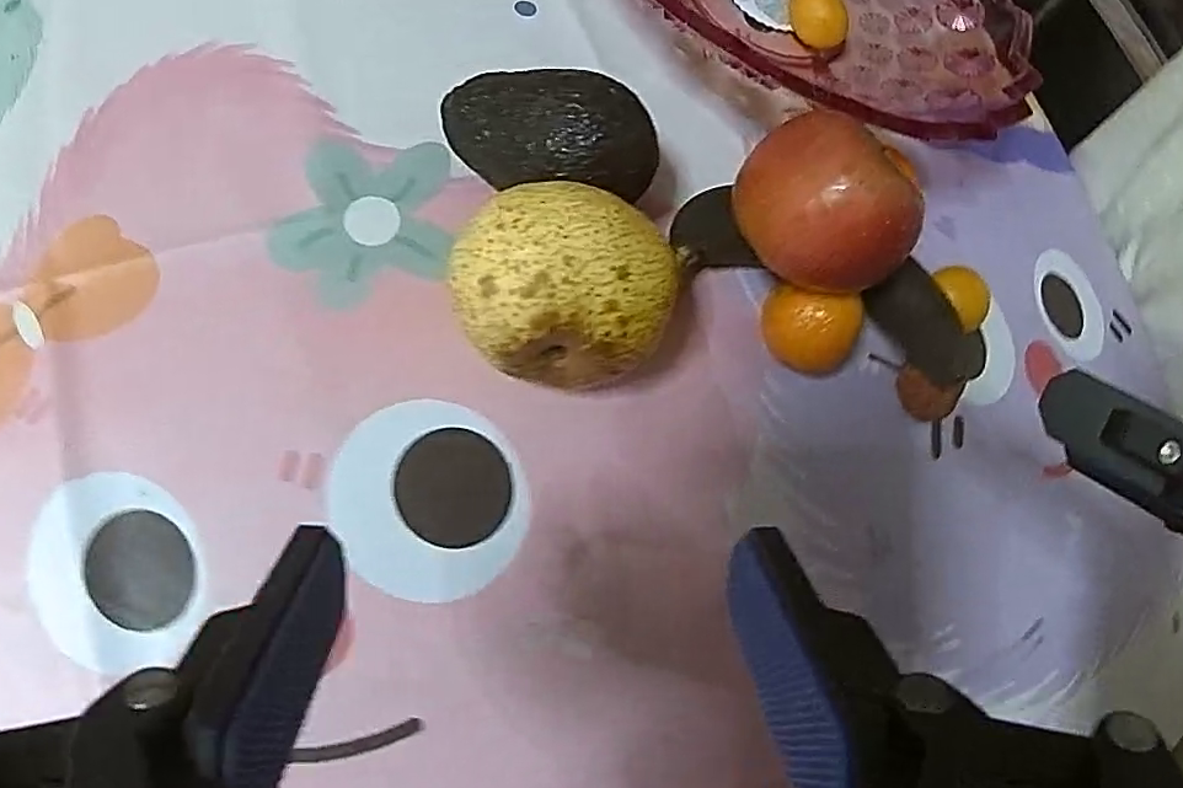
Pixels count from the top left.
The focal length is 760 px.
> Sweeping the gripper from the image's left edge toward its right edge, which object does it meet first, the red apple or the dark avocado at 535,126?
the dark avocado
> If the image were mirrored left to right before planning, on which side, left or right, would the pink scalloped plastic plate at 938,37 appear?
left
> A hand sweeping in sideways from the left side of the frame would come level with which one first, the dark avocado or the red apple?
the dark avocado
